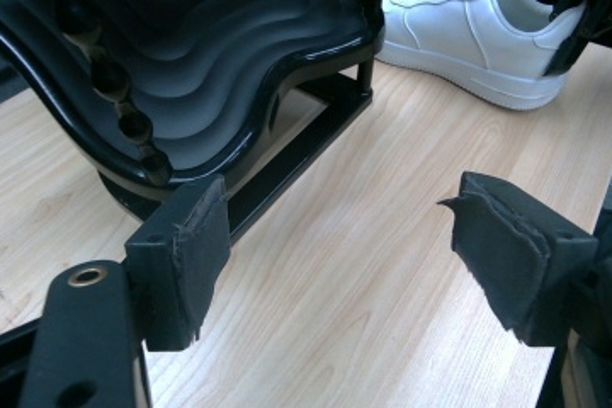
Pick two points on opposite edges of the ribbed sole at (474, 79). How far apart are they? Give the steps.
Actual size ~ 19.1 cm
Endpoints: (384, 62), (554, 95)
Apparent size = sqrt((554 - 384)**2 + (95 - 62)**2) = 173 px
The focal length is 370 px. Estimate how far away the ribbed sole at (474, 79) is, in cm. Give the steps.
Distance from the camera = focal length * actual size / apparent size = 370 * 19.1 / 173 = 40.8 cm
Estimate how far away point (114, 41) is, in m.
0.242
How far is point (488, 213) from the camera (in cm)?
8.8
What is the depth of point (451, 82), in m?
0.437
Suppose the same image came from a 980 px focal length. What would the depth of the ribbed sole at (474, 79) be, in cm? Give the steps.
Distance from the camera = focal length * actual size / apparent size = 980 * 19.1 / 173 = 108.2 cm
